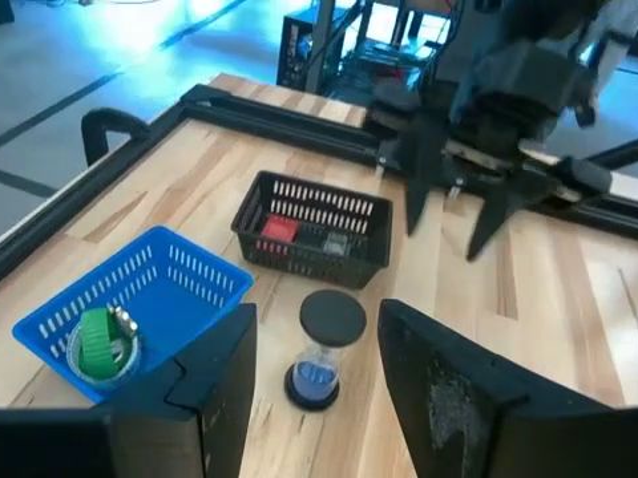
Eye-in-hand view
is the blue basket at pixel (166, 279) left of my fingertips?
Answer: yep
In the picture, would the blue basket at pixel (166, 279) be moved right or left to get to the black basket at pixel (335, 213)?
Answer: right
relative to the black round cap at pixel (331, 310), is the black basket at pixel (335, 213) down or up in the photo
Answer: up
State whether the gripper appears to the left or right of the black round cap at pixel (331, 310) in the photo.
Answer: left
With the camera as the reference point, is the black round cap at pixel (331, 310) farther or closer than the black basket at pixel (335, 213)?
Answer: closer
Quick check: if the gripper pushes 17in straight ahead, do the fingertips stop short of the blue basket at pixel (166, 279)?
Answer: nope
